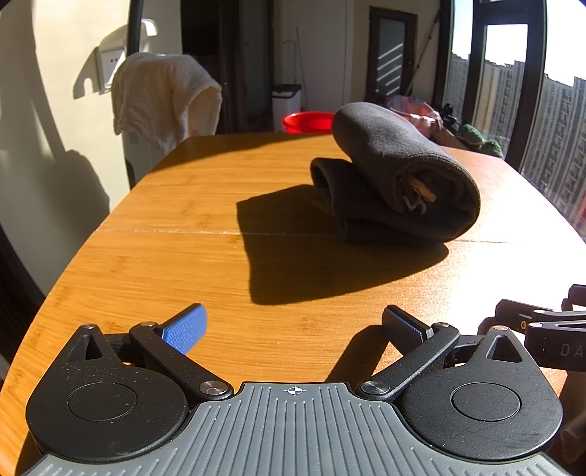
Judging by eye, the surface at x=152, y=310 is 16 cm from the camera.
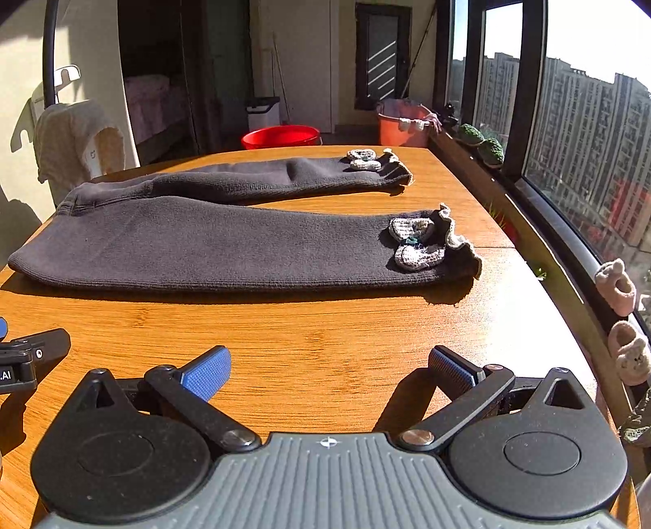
Judging by eye, the surface at x=536, y=403 is 6 cm from the camera.
